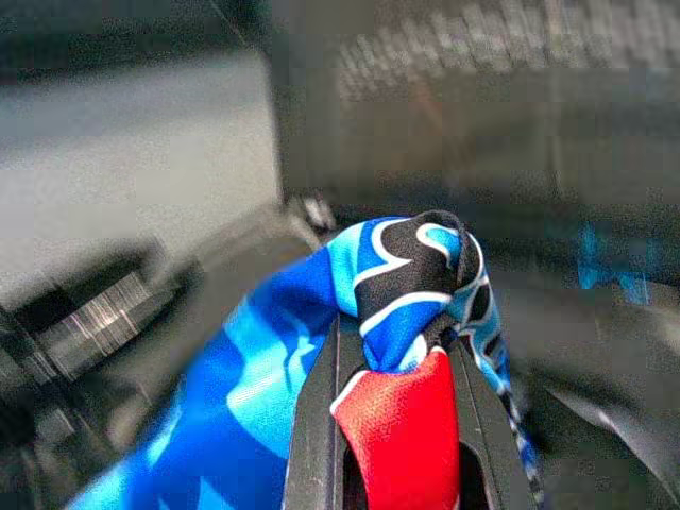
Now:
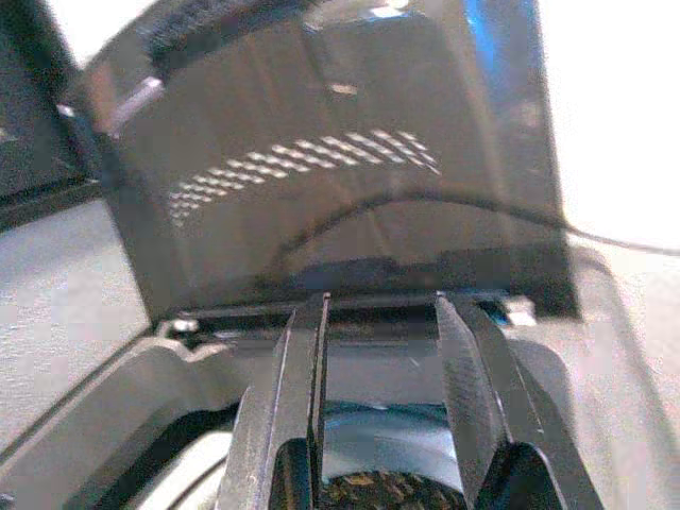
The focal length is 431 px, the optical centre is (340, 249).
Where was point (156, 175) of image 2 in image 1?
[332, 26]
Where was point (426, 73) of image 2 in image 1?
out of view
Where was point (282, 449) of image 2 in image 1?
on the gripper
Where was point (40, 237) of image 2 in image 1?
[187, 79]
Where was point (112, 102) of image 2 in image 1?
out of view
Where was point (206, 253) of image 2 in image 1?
[364, 134]
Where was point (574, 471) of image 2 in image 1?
on the gripper
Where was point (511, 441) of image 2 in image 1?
on the gripper
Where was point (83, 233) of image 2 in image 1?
[227, 85]
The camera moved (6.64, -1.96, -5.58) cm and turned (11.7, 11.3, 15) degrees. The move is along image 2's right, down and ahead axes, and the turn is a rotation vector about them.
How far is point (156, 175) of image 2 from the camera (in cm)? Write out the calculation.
Match in image 1: (332, 26)
Lens distortion: small
Without the rotation = (332, 26) rotated by (-11.7, -11.3, -15) degrees = (206, 142)
Disparity in x = 206 - 156 = 50 px
Pixels from centre = 206 - 340 = -134 px
Depth = (focal length × move right - pixels from centre × move ahead) / disparity = (431 × 6.64 - (-134) × (-5.58)) / 50 = (2861.84 - 747.72) / 50 = 2114.12 / 50 = 42.3 cm
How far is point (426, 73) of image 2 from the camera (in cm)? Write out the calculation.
Match in image 1: out of view, so can't triangulate
Depth ≈ 30.1 cm
